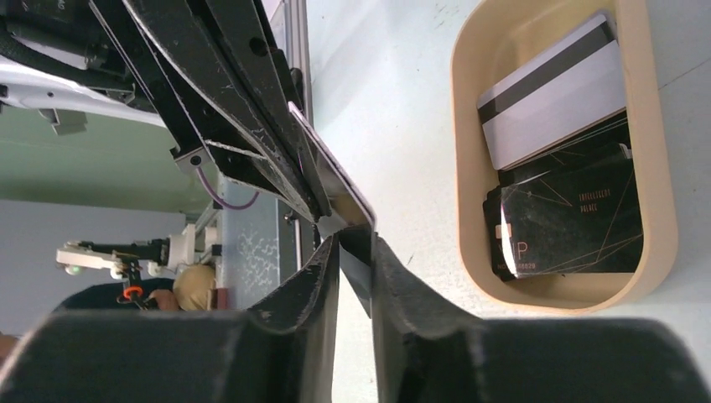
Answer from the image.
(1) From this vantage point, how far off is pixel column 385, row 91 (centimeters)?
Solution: I'd say 38.5 centimeters.
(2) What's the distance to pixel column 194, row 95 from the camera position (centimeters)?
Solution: 17.4 centimeters from the camera.
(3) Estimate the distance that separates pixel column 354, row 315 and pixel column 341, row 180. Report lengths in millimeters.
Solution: Somewhere around 268 millimeters.
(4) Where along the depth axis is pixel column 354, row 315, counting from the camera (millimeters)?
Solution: Around 395 millimeters.
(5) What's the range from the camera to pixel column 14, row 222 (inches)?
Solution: Roughly 68.4 inches.
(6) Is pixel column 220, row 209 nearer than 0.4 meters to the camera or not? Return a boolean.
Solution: false
